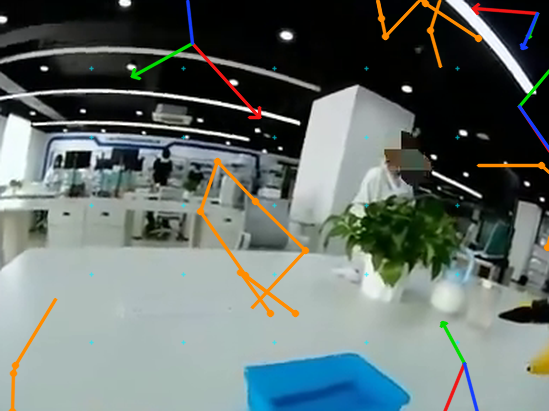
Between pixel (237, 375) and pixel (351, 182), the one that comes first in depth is pixel (237, 375).
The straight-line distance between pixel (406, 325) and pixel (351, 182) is 271.0cm.
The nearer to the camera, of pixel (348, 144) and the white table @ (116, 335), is the white table @ (116, 335).
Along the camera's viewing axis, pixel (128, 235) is 268.5cm out.
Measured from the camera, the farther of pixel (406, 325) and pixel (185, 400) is pixel (406, 325).
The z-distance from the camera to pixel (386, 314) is 67.8cm.
